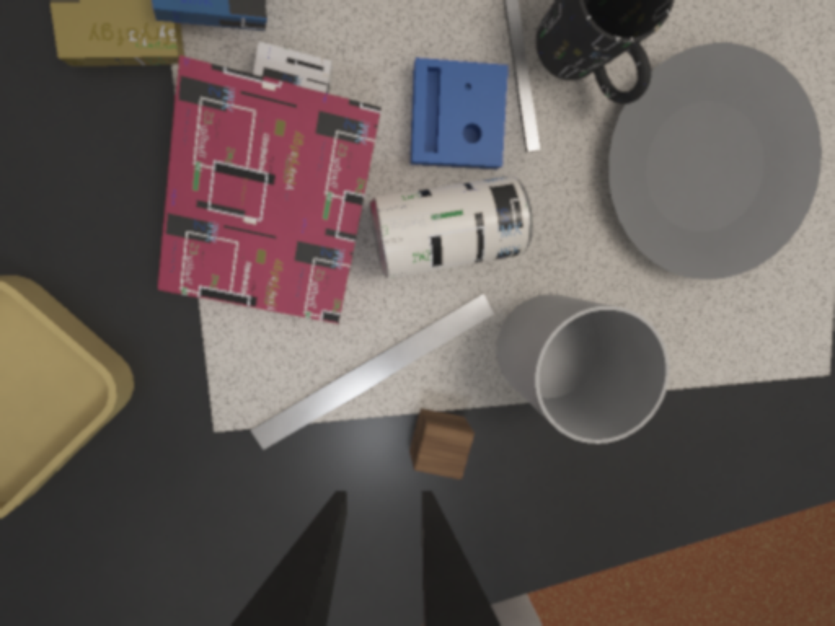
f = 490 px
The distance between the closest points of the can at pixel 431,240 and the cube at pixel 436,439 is 5 inches.
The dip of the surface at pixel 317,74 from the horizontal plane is 0 deg.
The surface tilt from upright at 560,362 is 90 deg.
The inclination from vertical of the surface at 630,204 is 70 deg.
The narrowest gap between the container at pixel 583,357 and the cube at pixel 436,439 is 2 inches.
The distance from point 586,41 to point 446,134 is 5 inches.
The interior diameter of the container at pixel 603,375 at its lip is 4 inches.
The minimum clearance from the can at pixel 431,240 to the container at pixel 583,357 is 2 inches.
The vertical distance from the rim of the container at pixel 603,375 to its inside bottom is 4 inches.
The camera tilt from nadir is 10 deg.
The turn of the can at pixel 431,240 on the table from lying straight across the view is 9 deg.
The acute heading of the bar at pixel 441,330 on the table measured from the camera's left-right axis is 30 deg.
